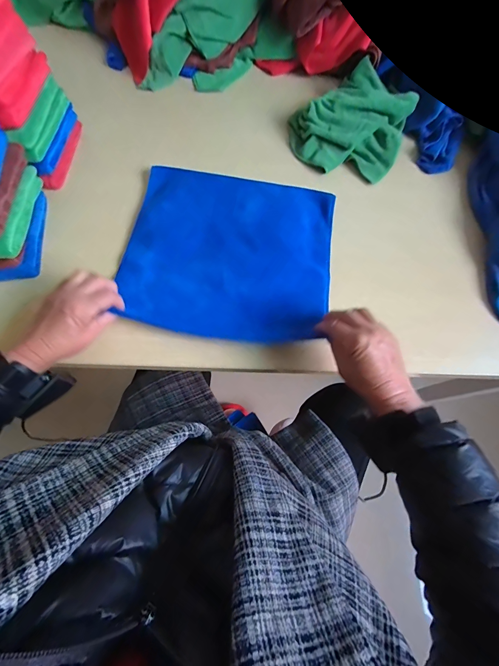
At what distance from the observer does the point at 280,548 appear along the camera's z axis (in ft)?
0.548

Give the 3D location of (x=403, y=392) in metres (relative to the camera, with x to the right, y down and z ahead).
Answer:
(0.169, 0.065, 0.316)

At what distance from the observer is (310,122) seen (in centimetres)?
55.7

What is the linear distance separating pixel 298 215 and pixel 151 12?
0.537m

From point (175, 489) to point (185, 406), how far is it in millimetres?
337

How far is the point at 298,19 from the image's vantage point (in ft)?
1.971

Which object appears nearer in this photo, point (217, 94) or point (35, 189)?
point (35, 189)

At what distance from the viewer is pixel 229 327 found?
449 mm

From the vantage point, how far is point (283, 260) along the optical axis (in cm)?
45.9

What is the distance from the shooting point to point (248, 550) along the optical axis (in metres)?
0.158

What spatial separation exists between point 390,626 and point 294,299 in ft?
1.209

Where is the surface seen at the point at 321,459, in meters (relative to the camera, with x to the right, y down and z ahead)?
(0.120, 0.212, 0.486)

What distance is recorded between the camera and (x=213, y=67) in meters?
0.652

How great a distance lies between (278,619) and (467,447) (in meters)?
0.223

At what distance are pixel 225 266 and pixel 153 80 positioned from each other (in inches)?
20.64

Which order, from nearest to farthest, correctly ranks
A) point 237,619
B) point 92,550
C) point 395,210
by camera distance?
point 237,619 < point 92,550 < point 395,210

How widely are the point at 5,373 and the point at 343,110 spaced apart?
2.292 ft

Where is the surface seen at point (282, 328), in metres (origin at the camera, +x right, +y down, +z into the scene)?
(0.051, -0.007, 0.456)

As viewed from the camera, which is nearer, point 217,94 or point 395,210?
point 395,210

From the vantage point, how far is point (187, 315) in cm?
43.8

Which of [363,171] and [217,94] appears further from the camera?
[217,94]

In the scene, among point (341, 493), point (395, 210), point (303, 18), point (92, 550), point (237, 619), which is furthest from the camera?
point (303, 18)

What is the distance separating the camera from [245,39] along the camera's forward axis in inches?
25.82
